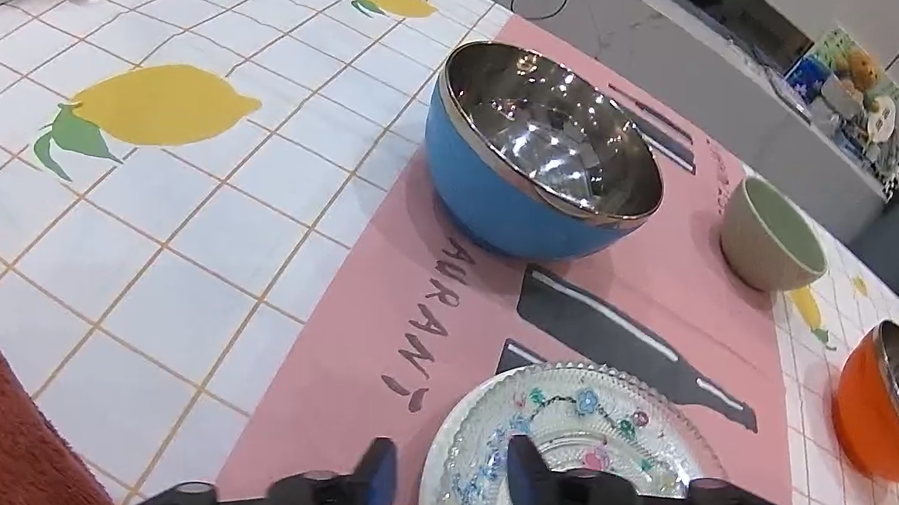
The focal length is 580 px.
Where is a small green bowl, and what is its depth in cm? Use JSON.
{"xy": [771, 245], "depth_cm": 35.7}
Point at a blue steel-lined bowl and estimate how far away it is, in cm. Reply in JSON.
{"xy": [577, 147], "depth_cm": 30.5}
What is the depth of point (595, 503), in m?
0.092
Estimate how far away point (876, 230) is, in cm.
138.3
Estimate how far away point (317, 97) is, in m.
0.311
